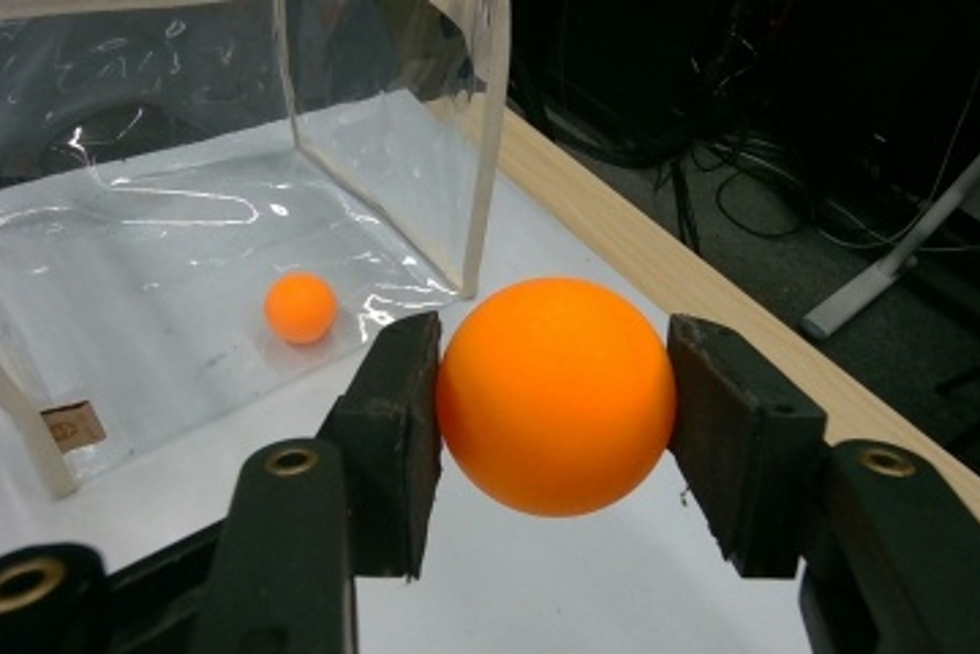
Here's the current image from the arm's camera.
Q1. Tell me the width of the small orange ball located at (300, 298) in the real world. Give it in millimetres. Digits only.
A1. 39

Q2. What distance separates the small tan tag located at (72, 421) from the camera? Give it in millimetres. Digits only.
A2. 252

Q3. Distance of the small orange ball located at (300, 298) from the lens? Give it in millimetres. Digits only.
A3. 329

